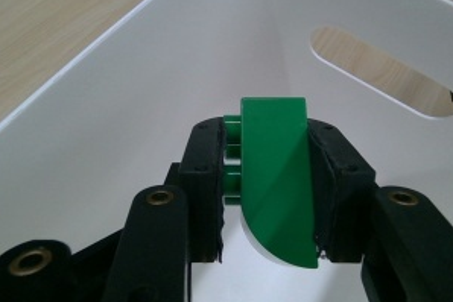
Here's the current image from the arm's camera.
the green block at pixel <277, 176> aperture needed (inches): 0.8
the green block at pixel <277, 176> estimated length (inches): 1.9
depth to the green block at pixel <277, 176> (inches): 3.7
